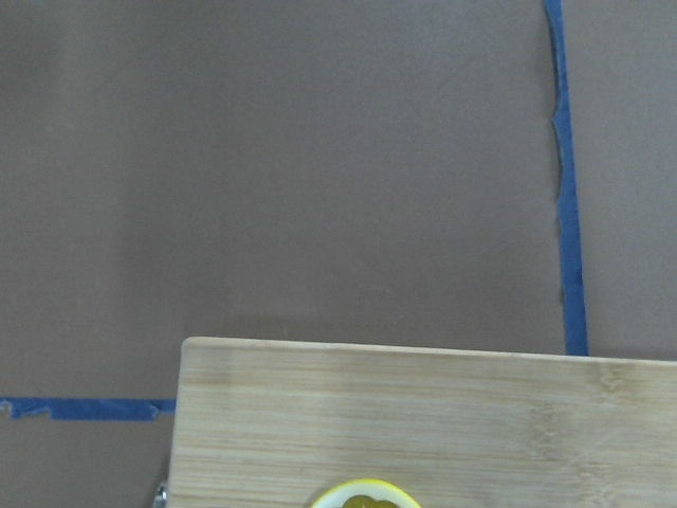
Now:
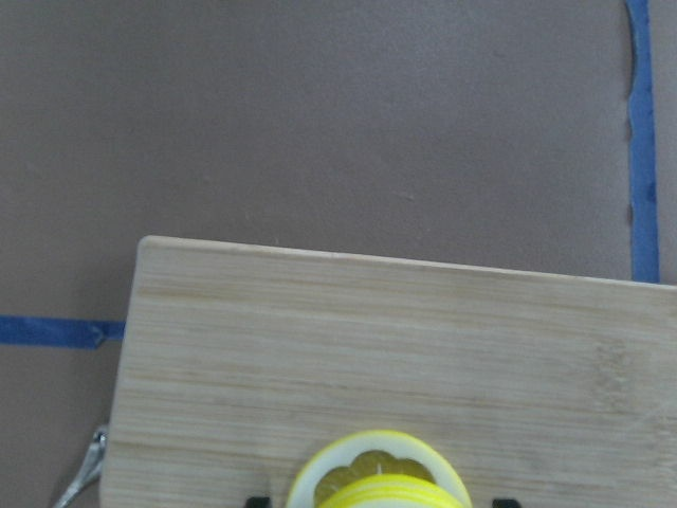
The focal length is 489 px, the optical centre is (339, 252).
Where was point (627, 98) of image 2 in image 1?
[556, 201]
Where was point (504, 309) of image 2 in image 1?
[457, 382]
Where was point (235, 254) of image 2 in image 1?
[253, 350]
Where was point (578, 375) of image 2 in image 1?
[516, 431]
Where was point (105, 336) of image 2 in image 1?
[160, 411]
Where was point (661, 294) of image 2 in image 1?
[580, 365]
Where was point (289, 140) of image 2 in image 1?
[290, 250]
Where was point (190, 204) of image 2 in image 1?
[218, 306]
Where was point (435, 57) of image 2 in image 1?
[401, 177]
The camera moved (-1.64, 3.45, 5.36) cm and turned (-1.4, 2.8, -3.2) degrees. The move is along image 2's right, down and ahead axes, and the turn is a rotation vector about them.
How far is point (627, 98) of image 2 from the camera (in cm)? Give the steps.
Same point in image 1: (556, 201)
Lens distortion: small
Without the rotation = (556, 201) rotated by (1.4, -2.8, 3.2) degrees = (531, 201)
Disparity in y = 201 - 98 = 103 px
Pixels from centre = 201 - 252 = -51 px
Depth = (focal length * move down - pixels from centre * move ahead) / disparity = (489 * 3.45 - (-51) * 5.36) / 103 = (1687.05 - (-273.36)) / 103 = 1960.41 / 103 = 19.0 cm
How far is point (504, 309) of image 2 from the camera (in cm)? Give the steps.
Same point in image 1: (457, 382)
Lens distortion: small
Without the rotation = (457, 382) rotated by (1.4, -2.8, 3.2) degrees = (424, 374)
Disparity in x = 424 - 504 = -80 px
Pixels from centre = 424 - 339 = 85 px
Depth = (focal length * move right - pixels from centre * move ahead) / disparity = (489 * (-1.64) - 85 * 5.36) / (-80) = (-801.96 - 455.6) / (-80) = -1257.56 / (-80) = 15.7 cm
